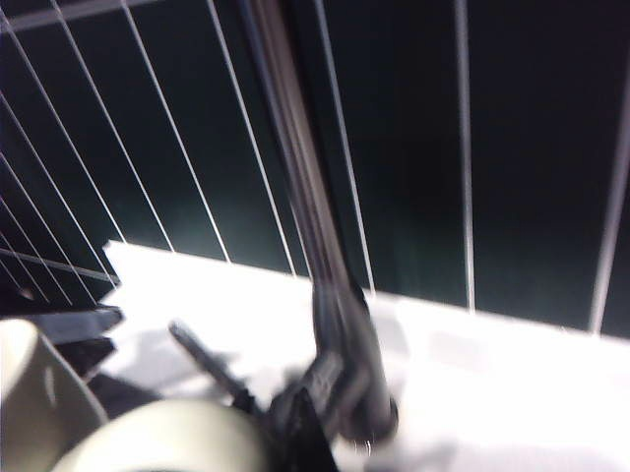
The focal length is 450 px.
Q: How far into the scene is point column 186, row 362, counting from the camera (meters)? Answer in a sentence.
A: Relative to the camera, point column 186, row 362 sits at a depth of 0.434 m.
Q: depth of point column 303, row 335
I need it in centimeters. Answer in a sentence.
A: In camera coordinates, point column 303, row 335 has a depth of 42.3 cm.
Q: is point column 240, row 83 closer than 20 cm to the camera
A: No.
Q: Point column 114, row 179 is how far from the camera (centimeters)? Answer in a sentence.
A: The depth of point column 114, row 179 is 46.6 cm.
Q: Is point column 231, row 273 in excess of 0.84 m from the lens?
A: No.
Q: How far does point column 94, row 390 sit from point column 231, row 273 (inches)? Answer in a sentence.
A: The segment joining point column 231, row 273 and point column 94, row 390 has a length of 6.5 in.
